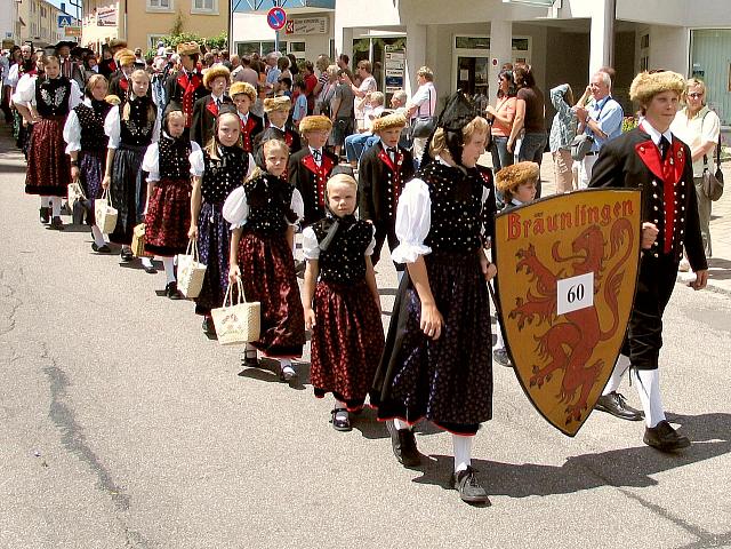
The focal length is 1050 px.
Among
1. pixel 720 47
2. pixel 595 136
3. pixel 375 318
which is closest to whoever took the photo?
pixel 375 318

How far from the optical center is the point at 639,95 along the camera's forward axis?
561 centimetres

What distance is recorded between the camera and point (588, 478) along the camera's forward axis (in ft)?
17.2

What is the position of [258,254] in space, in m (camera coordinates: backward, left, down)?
(-6.78, 0.69, -0.13)

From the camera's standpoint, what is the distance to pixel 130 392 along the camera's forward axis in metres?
6.48

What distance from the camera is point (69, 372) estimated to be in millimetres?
6875

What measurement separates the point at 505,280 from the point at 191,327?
3.91 m

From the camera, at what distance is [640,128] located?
18.7 feet

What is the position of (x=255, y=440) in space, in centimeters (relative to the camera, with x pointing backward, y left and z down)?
(-567, 60, 90)

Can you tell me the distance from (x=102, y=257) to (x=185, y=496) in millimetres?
6441

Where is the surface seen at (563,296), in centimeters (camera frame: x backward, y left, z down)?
(-505, -96, 11)

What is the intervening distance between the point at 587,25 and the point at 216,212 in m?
18.6

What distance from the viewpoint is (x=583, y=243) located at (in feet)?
16.7

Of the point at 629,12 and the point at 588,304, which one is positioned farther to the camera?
the point at 629,12

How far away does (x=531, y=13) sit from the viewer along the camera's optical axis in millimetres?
22422

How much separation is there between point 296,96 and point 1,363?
1188 centimetres

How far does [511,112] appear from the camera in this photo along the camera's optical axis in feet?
42.9

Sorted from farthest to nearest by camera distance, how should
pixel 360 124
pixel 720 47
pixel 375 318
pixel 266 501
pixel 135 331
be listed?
pixel 720 47 → pixel 360 124 → pixel 135 331 → pixel 375 318 → pixel 266 501

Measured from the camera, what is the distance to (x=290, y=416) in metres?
6.11

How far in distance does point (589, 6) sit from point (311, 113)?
6263 mm

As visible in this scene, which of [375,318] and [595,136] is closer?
[375,318]

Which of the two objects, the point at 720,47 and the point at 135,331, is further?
the point at 720,47

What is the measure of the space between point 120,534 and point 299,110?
14277mm
